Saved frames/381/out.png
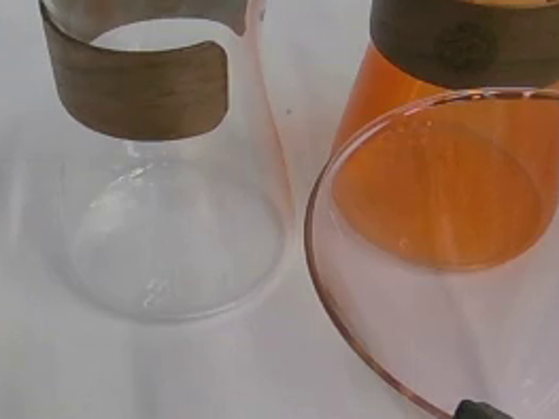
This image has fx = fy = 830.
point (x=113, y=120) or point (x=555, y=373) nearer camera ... Point (x=113, y=120).
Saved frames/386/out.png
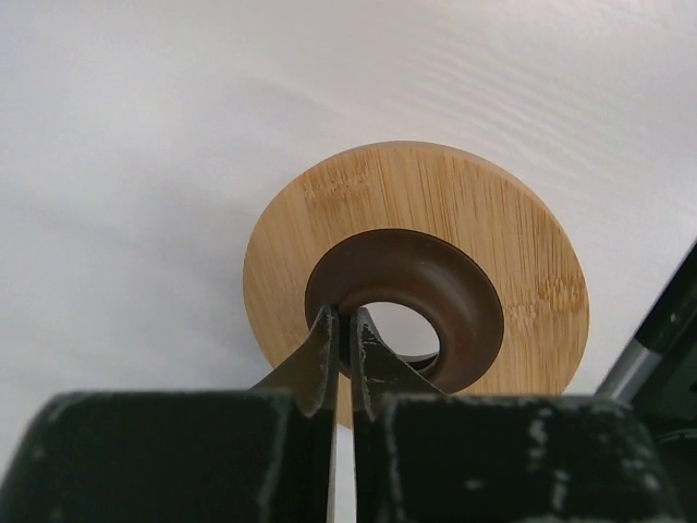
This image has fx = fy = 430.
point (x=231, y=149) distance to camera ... 207 millimetres.
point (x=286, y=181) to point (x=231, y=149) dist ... 31 millimetres.
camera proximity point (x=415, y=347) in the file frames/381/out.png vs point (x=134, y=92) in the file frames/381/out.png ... Point (x=134, y=92) in the file frames/381/out.png.
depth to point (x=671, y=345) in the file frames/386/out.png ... 218 millimetres.
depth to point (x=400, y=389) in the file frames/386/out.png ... 80 millimetres.
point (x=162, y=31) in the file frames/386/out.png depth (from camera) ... 191 millimetres.
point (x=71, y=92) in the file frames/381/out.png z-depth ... 247 millimetres.
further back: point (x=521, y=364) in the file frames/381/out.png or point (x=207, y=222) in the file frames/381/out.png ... Point (x=207, y=222) in the file frames/381/out.png.
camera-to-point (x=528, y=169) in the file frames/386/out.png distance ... 195 millimetres.
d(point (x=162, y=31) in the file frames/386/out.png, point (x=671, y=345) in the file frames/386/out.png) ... 293 millimetres.
